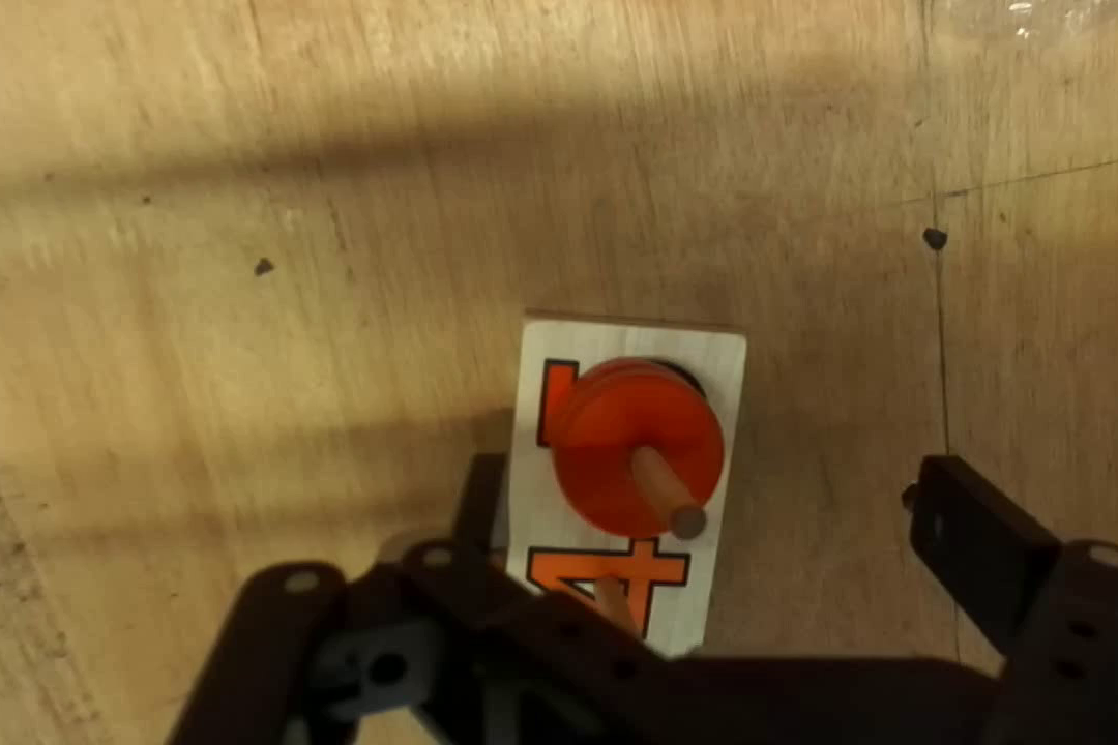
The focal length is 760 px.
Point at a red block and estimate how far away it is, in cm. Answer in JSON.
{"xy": [637, 456], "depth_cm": 17.8}
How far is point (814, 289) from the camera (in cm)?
19.0
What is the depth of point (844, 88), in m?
0.179
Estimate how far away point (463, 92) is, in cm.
17.0
